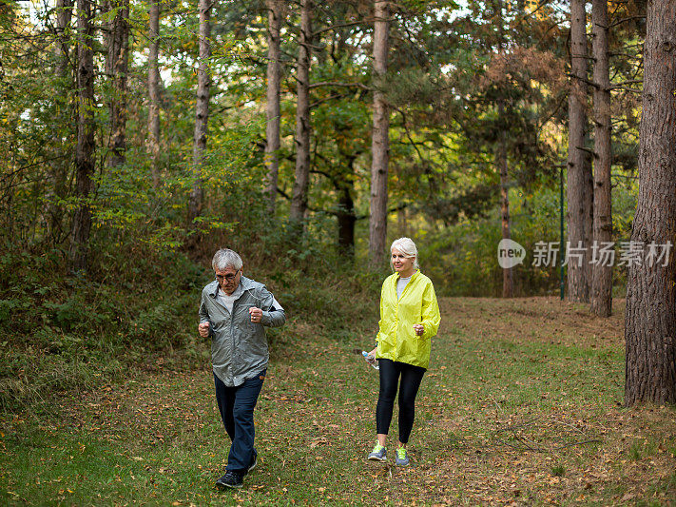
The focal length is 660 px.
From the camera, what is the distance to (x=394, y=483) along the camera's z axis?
17.8ft

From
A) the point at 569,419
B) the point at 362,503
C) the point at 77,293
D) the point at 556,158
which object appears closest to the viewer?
the point at 362,503

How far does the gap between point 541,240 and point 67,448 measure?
86.7ft

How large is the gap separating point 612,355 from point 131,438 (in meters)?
7.84

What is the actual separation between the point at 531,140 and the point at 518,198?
11.7 m

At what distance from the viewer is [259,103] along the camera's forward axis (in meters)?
22.2

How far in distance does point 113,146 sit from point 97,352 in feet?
13.9

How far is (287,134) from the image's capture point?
73.0 feet

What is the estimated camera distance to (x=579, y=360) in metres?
10.6

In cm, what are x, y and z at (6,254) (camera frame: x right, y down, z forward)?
(-452, 1, 894)

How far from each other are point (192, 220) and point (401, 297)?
806 centimetres

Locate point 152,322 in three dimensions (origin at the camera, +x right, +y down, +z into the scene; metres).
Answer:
(-2.67, 1.00, 9.49)

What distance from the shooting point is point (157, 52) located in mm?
15640

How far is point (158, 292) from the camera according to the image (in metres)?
10.5

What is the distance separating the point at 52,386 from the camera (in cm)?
722

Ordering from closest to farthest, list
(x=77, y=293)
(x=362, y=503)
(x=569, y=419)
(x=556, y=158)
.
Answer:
(x=362, y=503) < (x=569, y=419) < (x=77, y=293) < (x=556, y=158)

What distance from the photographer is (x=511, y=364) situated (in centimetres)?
1065

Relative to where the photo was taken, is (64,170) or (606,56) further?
(606,56)

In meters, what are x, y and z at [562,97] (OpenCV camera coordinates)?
(5.68, -3.95, 16.84)

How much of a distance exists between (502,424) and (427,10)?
13.2m

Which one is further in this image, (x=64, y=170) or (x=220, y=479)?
(x=64, y=170)

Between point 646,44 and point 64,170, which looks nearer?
point 646,44

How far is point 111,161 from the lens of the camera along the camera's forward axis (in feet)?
38.9
